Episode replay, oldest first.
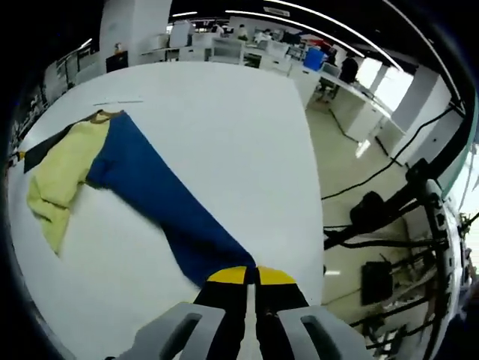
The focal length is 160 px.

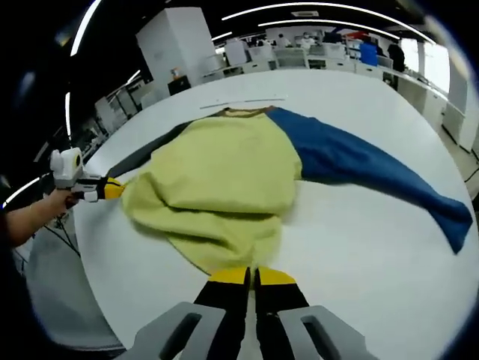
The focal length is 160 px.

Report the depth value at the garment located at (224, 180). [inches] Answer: 7.0
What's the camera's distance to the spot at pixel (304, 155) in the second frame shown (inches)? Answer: 7.0
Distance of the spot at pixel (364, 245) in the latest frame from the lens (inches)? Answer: 4.1
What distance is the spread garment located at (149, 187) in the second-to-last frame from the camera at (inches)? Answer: 6.8
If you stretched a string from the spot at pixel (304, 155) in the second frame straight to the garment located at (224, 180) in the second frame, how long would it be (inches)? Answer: 3.9
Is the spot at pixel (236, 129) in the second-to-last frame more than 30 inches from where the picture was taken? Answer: No.
